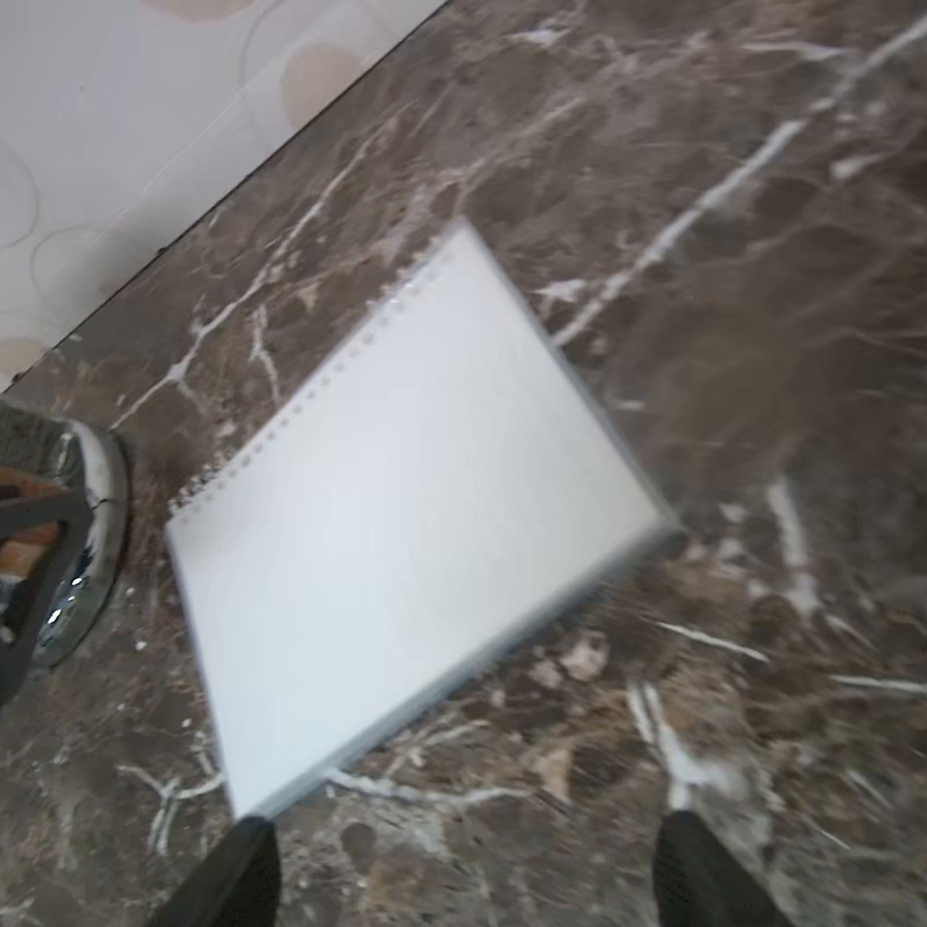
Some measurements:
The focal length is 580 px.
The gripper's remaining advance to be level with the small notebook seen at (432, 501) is 149 mm.
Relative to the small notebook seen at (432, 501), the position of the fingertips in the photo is lower.
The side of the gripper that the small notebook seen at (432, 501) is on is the left.
